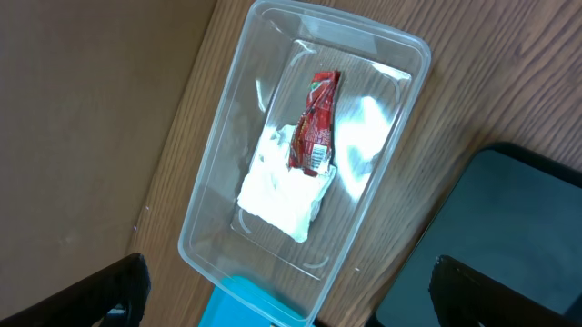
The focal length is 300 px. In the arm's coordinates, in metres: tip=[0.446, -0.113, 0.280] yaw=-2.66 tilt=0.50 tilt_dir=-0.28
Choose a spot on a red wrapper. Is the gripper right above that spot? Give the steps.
Red wrapper: at (312, 146)
Where the gripper would land: (374, 171)
Error right in the image ≈ -0.070 m
Error up in the image ≈ 0.030 m
Image right, in the arm's axes = (cos(yaw), sin(yaw)) = (cos(-2.66), sin(-2.66)) = (-0.886, -0.463)
Image up, in the arm's axes = (-sin(yaw), cos(yaw)) = (0.463, -0.886)
Move = error right · image right + error up · image up = -0.070 · (-0.886, -0.463) + 0.030 · (0.463, -0.886) = (0.076, 0.006) m
Goal = tip + move = (0.446, -0.113) + (0.076, 0.006) = (0.522, -0.107) m
Length of the move = √(0.076² + 0.006²) = 0.076 m
Lined up (within 0.02 m)? 0.076 ≥ 0.02, so no
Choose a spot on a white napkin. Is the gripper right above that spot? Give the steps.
White napkin: at (282, 194)
Where the gripper would land: (374, 171)
Error right in the image ≈ -0.114 m
Error up in the image ≈ -0.035 m
Image right, in the arm's axes = (cos(yaw), sin(yaw)) = (cos(-2.66), sin(-2.66)) = (-0.886, -0.463)
Image up, in the arm's axes = (-sin(yaw), cos(yaw)) = (0.463, -0.886)
Move = error right · image right + error up · image up = -0.114 · (-0.886, -0.463) + (-0.035) · (0.463, -0.886) = (0.085, 0.084) m
Goal = tip + move = (0.446, -0.113) + (0.085, 0.084) = (0.531, -0.029) m
Length of the move = √(0.085² + 0.084²) = 0.120 m
Lined up (within 0.02 m)? 0.120 ≥ 0.02, so no
